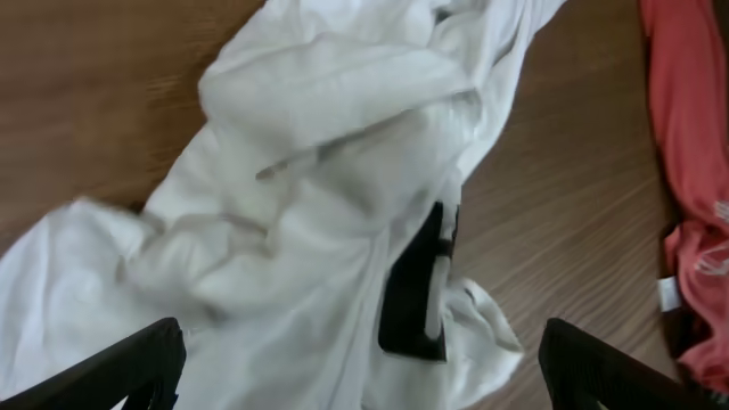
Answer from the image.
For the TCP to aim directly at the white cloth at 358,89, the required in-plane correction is 2 mm left and 51 mm up.
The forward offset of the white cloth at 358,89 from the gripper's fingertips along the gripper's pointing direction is 72 mm.
